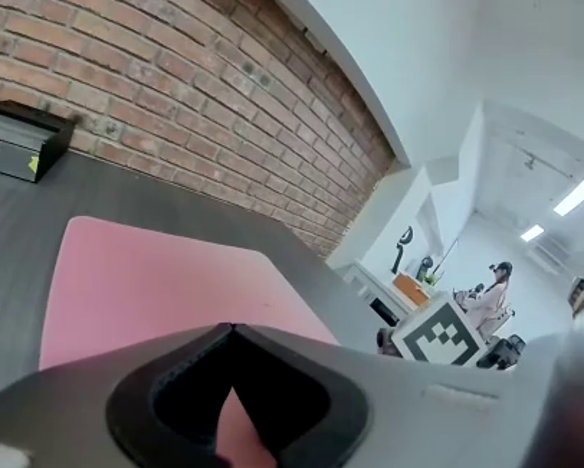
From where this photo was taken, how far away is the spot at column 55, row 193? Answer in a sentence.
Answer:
Measured from the camera, the spot at column 55, row 193 is 22.3 cm away.
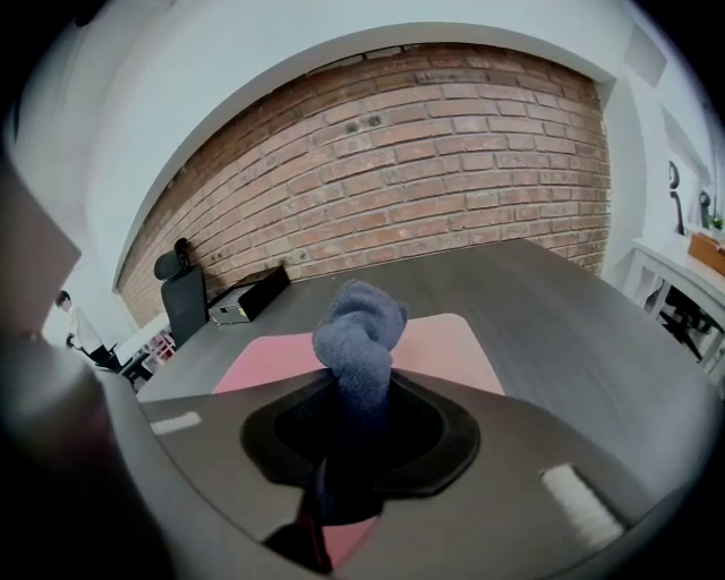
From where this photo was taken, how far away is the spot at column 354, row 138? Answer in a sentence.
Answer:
Measured from the camera, the spot at column 354, row 138 is 41.6 cm away.
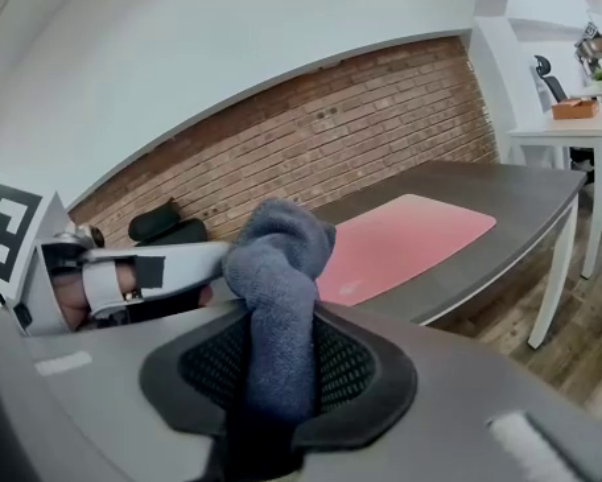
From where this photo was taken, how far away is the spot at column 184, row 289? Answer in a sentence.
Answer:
Measured from the camera, the spot at column 184, row 289 is 12.0 cm away.
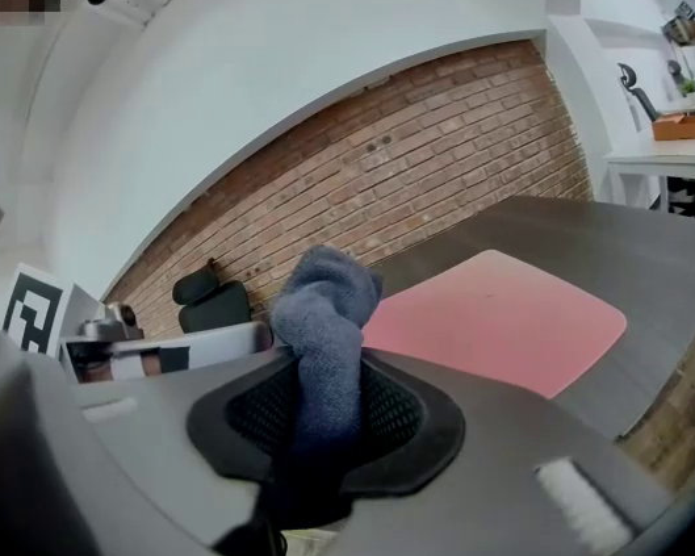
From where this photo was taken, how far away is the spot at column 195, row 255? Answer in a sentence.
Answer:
Measured from the camera, the spot at column 195, row 255 is 92.3 cm away.
